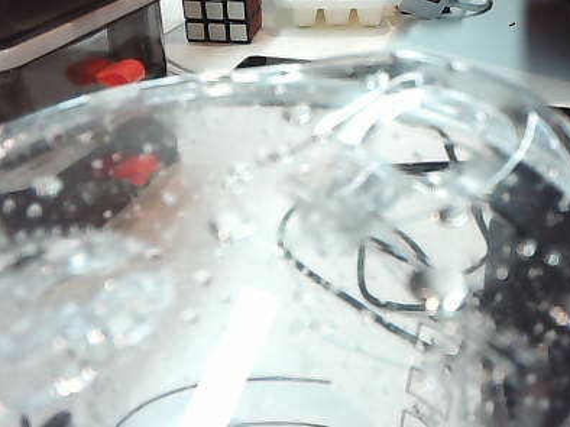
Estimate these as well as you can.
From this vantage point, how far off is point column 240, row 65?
521 mm
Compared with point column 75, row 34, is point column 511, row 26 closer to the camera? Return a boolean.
false
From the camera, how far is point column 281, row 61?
532 mm
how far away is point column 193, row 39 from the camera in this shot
582 mm
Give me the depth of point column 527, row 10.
643 mm
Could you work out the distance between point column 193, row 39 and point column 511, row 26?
298 mm
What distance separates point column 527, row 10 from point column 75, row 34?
509 mm
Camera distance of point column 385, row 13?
608 mm
